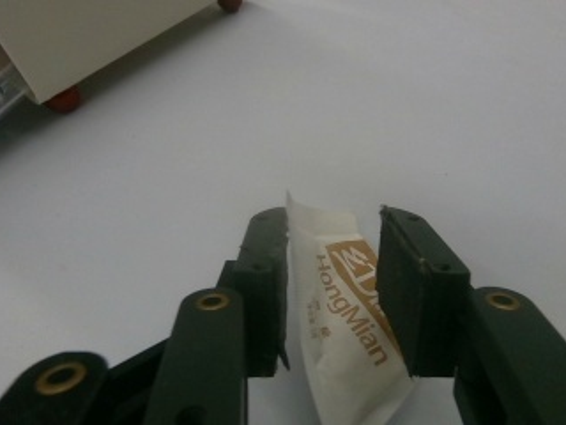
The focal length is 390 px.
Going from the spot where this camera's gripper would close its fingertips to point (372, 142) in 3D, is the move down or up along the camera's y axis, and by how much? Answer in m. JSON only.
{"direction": "up", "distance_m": 0.040}

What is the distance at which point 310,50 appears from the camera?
22.1cm

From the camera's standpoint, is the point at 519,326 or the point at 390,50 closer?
the point at 519,326

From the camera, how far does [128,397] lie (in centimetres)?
6.4

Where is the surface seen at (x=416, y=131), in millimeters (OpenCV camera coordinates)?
(62, -38, 176)

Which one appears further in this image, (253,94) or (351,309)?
(253,94)

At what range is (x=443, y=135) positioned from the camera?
0.573 ft

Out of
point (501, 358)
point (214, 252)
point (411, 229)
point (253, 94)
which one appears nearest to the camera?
point (501, 358)

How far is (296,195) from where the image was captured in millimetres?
158

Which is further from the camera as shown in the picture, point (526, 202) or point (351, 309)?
point (526, 202)

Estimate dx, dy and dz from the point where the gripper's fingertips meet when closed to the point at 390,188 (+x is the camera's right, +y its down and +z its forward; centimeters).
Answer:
(3.1, -1.8, 4.6)

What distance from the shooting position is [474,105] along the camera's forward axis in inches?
7.32

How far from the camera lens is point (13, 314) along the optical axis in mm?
134

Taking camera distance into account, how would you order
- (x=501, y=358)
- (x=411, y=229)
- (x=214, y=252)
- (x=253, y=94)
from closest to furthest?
(x=501, y=358) → (x=411, y=229) → (x=214, y=252) → (x=253, y=94)

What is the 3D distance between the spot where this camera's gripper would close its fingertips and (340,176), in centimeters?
5.7

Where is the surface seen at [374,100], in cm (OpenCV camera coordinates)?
(4.6, -5.7, 19.2)

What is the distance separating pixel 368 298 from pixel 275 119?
0.114 m

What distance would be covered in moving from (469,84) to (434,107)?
0.029 metres

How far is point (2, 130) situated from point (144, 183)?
0.087 meters

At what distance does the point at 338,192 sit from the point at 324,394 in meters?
0.089

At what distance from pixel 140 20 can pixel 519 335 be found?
0.208m

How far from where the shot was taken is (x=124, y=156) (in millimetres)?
177

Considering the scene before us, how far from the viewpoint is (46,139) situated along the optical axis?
186 mm

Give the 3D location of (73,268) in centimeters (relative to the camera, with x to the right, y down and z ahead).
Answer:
(-7.7, 2.1, 14.4)

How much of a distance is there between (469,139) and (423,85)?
0.042 metres

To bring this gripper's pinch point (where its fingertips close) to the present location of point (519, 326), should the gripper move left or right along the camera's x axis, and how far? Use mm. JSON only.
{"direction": "right", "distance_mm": 25}

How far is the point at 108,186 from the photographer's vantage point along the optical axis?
16.6 cm
